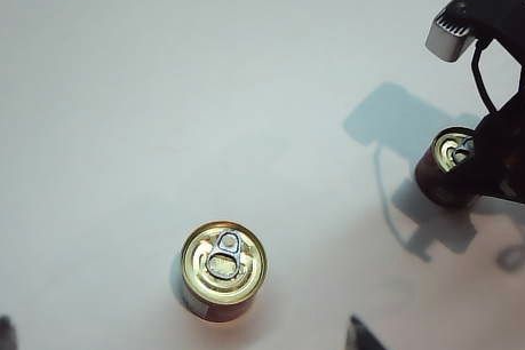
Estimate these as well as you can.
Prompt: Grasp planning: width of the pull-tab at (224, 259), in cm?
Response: 1.9

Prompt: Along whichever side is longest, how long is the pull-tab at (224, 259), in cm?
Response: 3.2

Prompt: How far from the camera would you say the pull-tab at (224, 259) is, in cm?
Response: 32.7

